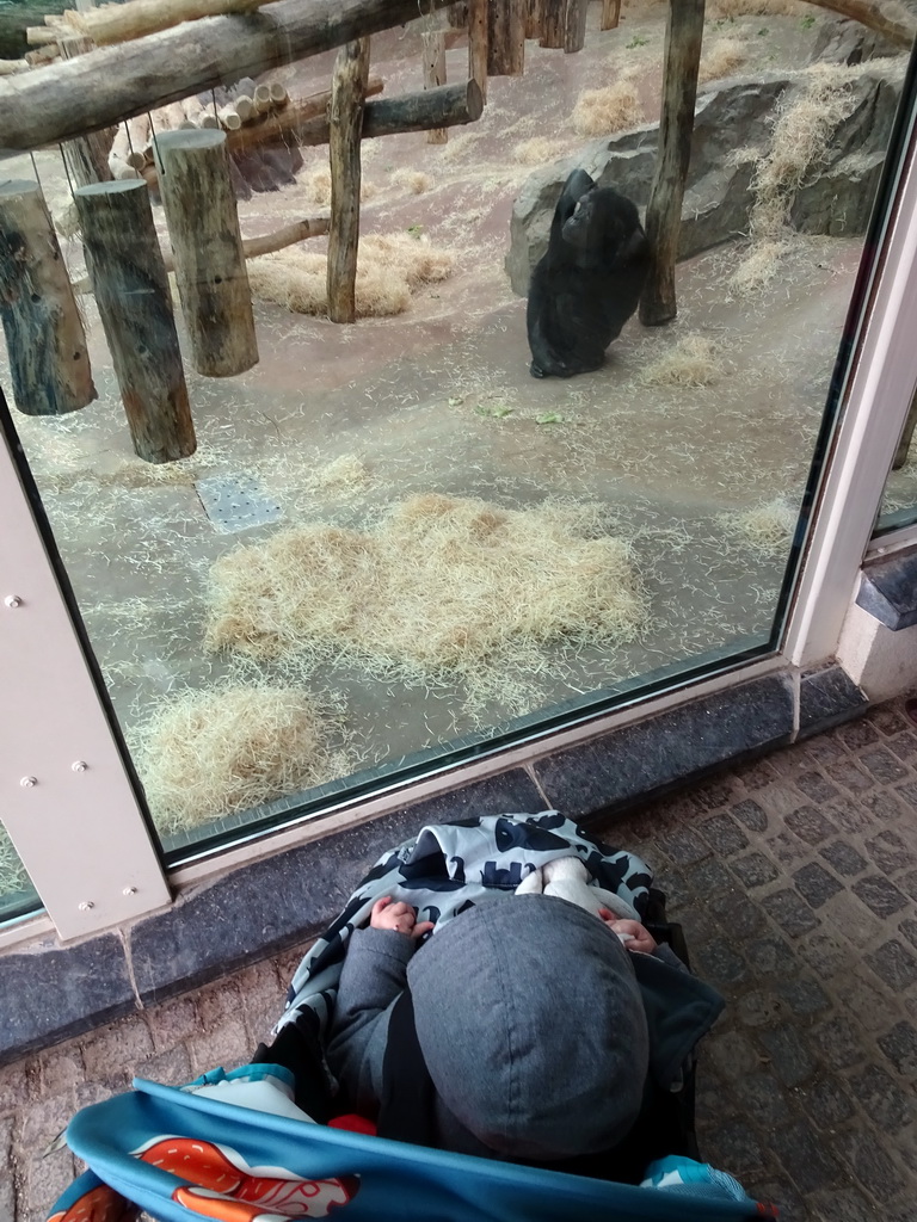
* **the gray knit hat seen at (531, 1028) depth (from camera) (m):** 0.90
* **the cow-print blanket seen at (455, 887)–the paving stone seen at (806, 1159) distance (m):** 0.44
* **depth to the point at (184, 128) (m):** 1.01
